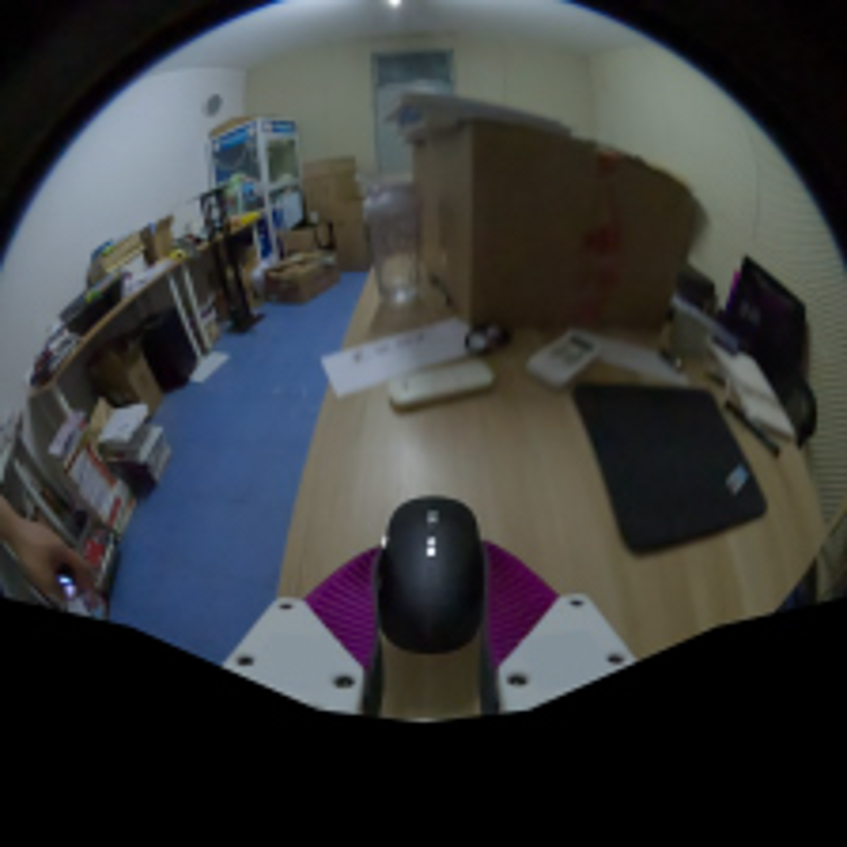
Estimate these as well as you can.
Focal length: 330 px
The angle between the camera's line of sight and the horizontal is 44°.
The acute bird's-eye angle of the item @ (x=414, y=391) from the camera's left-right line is 21°.
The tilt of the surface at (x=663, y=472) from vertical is 89°.
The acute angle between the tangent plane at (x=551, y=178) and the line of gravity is 0°.
